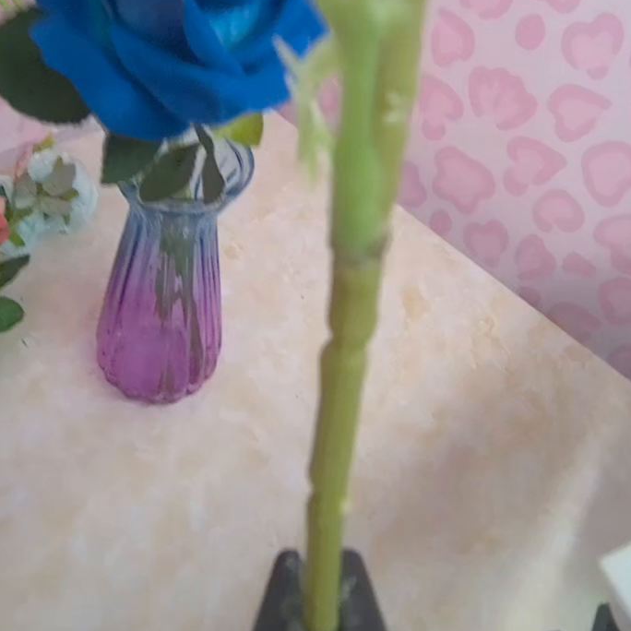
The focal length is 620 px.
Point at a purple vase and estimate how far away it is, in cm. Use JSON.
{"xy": [162, 296], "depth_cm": 45.7}
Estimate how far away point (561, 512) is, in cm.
55.2
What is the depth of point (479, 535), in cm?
51.8
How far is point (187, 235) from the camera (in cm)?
42.7
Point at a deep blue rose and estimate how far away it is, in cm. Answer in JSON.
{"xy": [162, 28], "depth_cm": 12.1}
